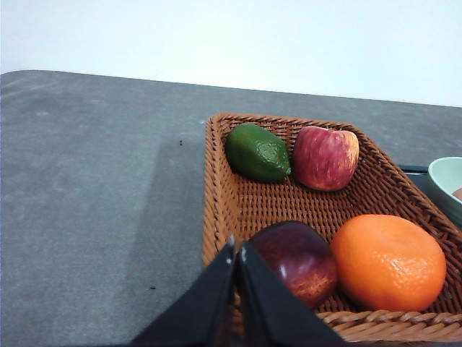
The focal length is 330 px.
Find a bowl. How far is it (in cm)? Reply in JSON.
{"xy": [445, 170], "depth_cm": 37.8}
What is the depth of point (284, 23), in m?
0.666
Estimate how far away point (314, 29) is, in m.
0.677
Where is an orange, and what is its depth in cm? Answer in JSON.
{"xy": [390, 262], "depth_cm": 21.2}
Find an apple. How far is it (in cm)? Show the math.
Position in the image: (326, 153)
Opposite edges: (293, 154), (357, 164)
Size in the image = sqrt((357 - 293)**2 + (164 - 154)**2) = 65 px
Actual size ~ 6.7 cm
Distance from the camera = focal length * actual size / size in the image = 330 * 6.7 / 65 = 34.0 cm
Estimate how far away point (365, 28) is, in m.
0.685
